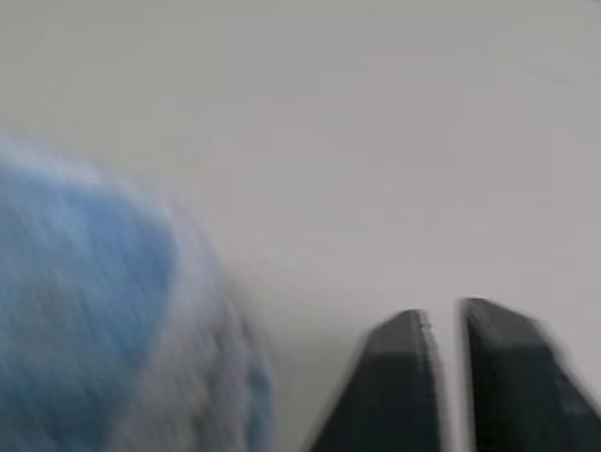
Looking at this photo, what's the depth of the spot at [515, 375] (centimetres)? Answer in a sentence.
Along the camera's viewing axis, the spot at [515, 375] is 7.1cm out.
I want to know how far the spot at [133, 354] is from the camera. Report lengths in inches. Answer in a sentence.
The distance between the lens and the spot at [133, 354] is 3.7in.
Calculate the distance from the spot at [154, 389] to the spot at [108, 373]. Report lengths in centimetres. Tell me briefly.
Straight-line distance, the spot at [154, 389] to the spot at [108, 373]: 0.7cm.
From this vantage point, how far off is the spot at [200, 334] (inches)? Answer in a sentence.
The spot at [200, 334] sits 4.0in from the camera.
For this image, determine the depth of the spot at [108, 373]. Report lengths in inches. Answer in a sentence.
Relative to the camera, the spot at [108, 373] sits at a depth of 3.6in.
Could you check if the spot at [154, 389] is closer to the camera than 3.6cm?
No.
